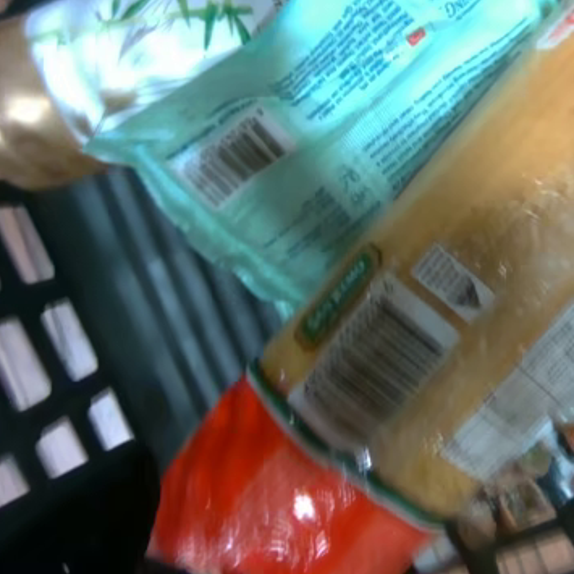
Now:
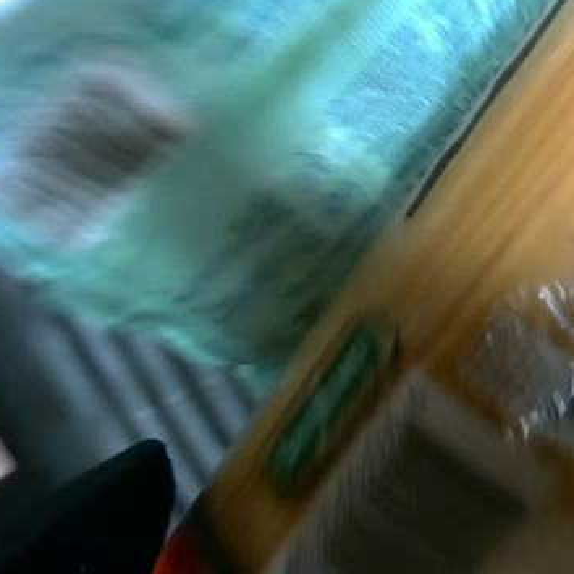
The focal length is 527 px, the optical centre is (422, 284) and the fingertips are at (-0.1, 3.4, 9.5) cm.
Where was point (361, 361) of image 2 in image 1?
[360, 271]
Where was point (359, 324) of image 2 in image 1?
[363, 252]
